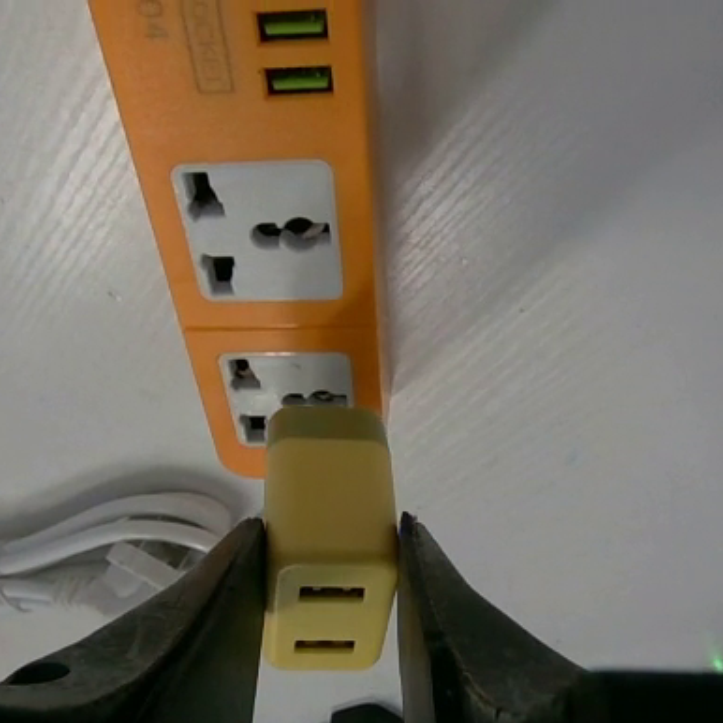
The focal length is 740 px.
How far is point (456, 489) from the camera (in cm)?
26.3
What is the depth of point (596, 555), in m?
0.29
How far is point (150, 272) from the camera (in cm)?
20.5
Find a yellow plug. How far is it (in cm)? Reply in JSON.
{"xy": [328, 544], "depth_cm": 14.1}
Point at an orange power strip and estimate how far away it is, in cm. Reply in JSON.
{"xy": [259, 225], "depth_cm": 16.1}
